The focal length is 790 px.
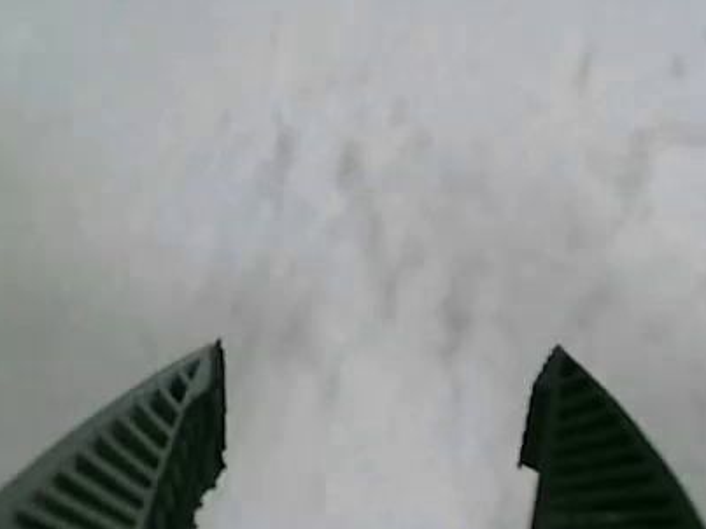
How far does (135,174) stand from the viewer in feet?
0.678

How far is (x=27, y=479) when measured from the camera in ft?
0.306

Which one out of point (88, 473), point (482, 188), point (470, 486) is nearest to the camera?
point (88, 473)

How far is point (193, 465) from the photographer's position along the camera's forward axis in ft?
0.360

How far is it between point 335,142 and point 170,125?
4.5 cm

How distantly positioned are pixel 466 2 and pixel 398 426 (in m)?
0.117

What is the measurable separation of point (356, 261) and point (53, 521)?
0.120m

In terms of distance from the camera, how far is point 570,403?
0.375 feet

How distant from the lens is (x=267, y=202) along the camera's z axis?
0.204m

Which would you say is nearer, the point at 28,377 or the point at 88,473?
the point at 88,473

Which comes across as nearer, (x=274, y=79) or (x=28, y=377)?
(x=28, y=377)

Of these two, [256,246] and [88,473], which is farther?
[256,246]

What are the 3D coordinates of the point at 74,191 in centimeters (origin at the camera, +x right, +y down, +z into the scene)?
(-7.4, -1.9, 20.5)

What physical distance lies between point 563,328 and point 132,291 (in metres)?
0.104

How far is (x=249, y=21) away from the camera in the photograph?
22.1 cm

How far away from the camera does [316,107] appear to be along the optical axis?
21.2 centimetres

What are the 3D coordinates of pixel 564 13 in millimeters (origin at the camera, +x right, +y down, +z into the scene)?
(57, -68, 220)

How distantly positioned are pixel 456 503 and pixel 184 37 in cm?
14.1

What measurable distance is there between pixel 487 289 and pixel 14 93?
0.457 feet

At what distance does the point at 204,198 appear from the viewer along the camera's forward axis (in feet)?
0.670

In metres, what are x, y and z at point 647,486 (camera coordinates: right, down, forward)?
(0.034, 0.026, 0.101)

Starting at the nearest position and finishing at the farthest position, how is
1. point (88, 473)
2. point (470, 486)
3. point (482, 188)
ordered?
point (88, 473), point (470, 486), point (482, 188)

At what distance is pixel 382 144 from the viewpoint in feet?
0.684
